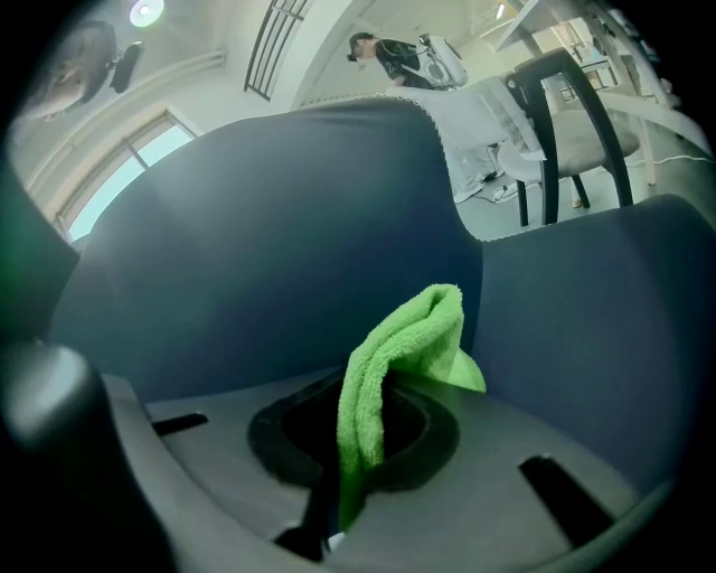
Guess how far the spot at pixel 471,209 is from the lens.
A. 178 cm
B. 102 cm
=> B
